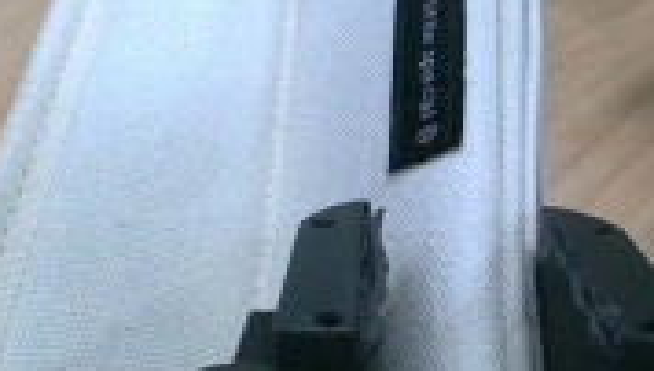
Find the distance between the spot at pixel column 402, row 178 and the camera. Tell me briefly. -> The depth of the spot at pixel column 402, row 178 is 139 millimeters.
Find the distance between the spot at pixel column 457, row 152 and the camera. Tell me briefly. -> The depth of the spot at pixel column 457, row 152 is 131 millimeters.
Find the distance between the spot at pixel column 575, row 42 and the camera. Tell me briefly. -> The depth of the spot at pixel column 575, row 42 is 242 millimeters.
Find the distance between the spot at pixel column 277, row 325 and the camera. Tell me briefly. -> The depth of the spot at pixel column 277, row 325 is 82 millimeters.
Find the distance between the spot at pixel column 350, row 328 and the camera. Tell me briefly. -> The depth of the spot at pixel column 350, row 328 is 81 millimeters.
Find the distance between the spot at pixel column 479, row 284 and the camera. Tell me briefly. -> The depth of the spot at pixel column 479, row 284 is 107 millimeters.
